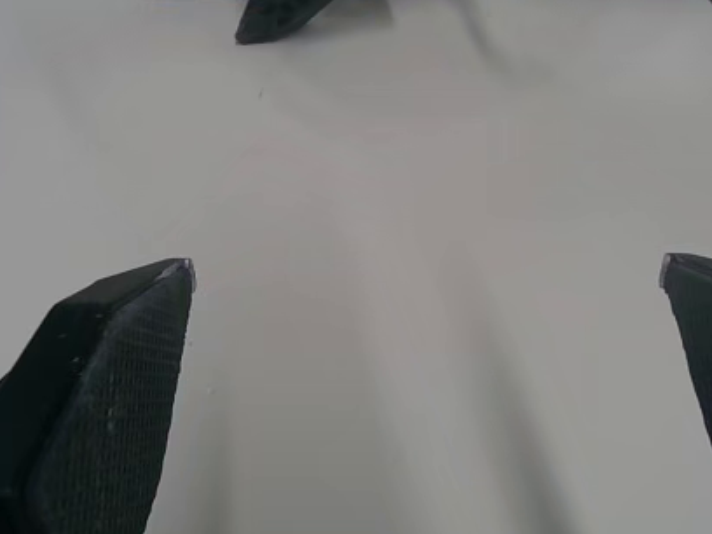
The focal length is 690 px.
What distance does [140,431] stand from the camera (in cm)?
8.3

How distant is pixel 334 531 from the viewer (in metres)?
0.19

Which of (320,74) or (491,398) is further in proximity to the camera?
(320,74)

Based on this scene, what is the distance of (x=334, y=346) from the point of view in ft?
0.73

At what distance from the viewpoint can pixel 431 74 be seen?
300mm

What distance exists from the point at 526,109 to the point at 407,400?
0.14 m

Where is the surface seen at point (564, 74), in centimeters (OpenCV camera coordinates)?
(9.0, -8.3, 28.9)

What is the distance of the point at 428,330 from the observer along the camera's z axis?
22.1 cm

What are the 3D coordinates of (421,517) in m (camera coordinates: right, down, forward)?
(0.017, 0.066, 0.186)

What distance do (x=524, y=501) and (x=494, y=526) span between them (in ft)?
0.03

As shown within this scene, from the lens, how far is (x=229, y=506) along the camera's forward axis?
0.639 ft

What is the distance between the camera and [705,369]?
0.297 feet

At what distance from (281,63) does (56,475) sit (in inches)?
11.09

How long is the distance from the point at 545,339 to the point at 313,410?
74 mm

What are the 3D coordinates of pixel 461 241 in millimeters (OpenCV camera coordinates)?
(37, -9, 240)

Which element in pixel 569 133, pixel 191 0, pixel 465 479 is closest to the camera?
pixel 465 479

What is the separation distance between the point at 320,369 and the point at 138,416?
0.451 ft

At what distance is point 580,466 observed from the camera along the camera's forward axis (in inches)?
7.33

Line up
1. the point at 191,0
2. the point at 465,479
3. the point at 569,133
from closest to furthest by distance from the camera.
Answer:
the point at 465,479
the point at 569,133
the point at 191,0

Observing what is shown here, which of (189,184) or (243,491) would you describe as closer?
(243,491)

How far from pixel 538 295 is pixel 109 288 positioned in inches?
6.43

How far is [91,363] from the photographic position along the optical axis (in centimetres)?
7.0
